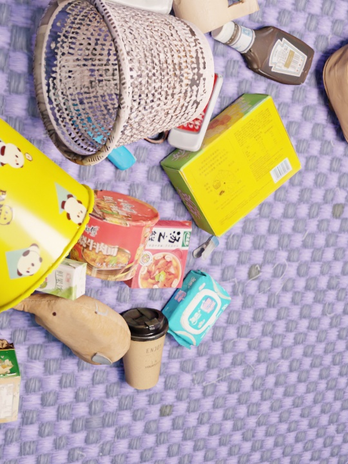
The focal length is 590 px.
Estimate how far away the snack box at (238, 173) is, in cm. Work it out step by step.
Edges: (183, 202), (282, 121)
Real size across the line of sight ≈ 22.2 cm
Apparent size = √((282 − 183)² + (202 − 121)²) = 128 px
Distance from the camera = focal length × real size / apparent size = 590 × 22.2 / 128 = 102.3 cm
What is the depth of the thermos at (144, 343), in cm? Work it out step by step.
Edges: (144, 307), (146, 389)
Real size across the line of sight ≈ 14.5 cm
Apparent size = √((146 − 144)² + (389 − 307)²) = 82 px
Distance from the camera = focal length × real size / apparent size = 590 × 14.5 / 82 = 104.3 cm
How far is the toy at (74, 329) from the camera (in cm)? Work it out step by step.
Edges: (34, 293), (121, 358)
Real size across the line of sight ≈ 17.3 cm
Apparent size = √((121 − 34)² + (358 − 293)²) = 109 px
Distance from the camera = focal length × real size / apparent size = 590 × 17.3 / 109 = 93.6 cm
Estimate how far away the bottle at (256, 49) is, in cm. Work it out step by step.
Edges: (212, 31), (306, 78)
Real size across the line of sight ≈ 17.9 cm
Apparent size = √((306 − 212)² + (78 − 31)²) = 105 px
Distance from the camera = focal length × real size / apparent size = 590 × 17.9 / 105 = 100.6 cm
